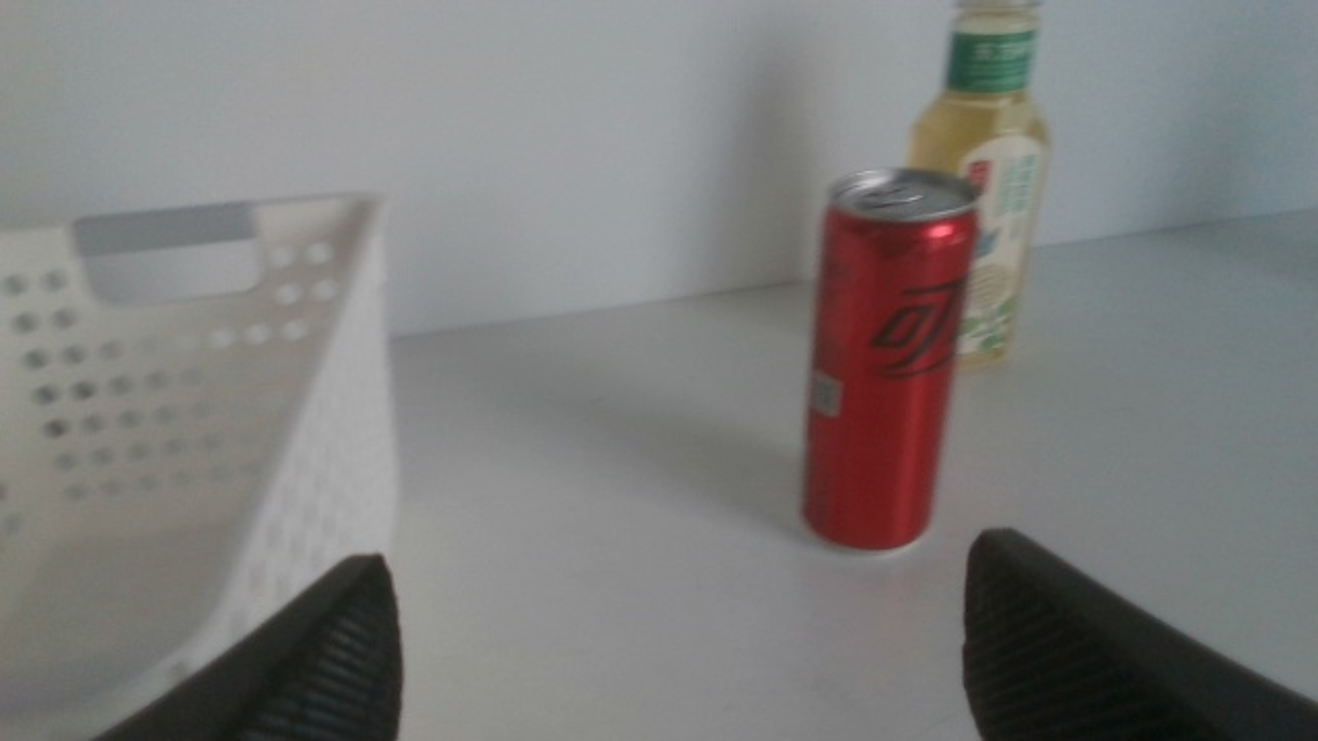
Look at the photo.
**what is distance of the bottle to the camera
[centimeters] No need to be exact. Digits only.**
46

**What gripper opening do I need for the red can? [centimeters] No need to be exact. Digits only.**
5

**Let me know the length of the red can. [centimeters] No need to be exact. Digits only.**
15

